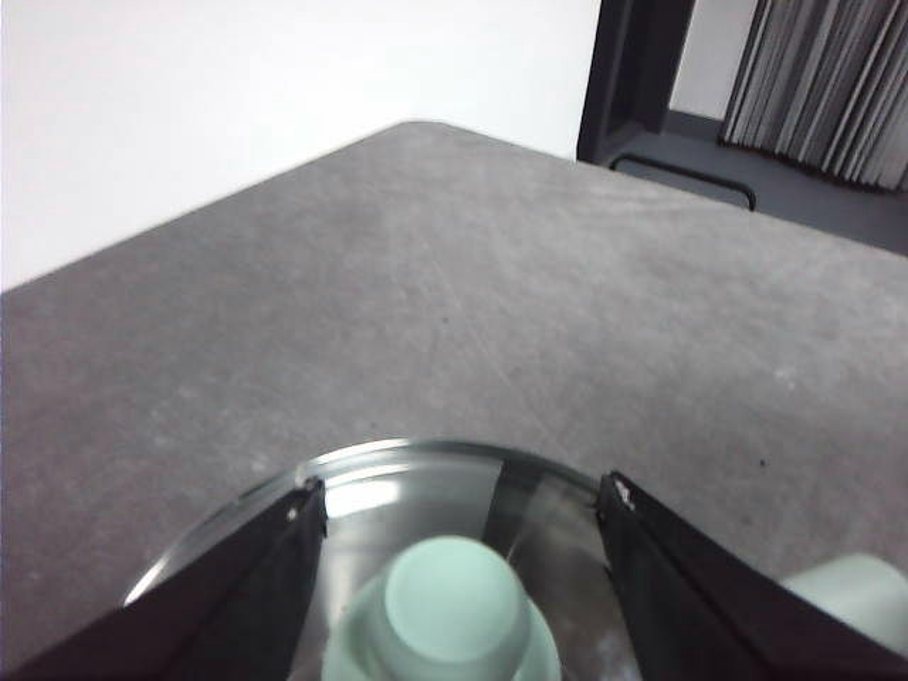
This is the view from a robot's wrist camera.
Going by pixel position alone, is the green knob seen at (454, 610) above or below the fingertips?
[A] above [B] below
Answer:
B
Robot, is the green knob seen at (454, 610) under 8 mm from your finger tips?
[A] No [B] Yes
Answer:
A
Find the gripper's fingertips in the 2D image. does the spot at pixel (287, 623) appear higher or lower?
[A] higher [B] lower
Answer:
B
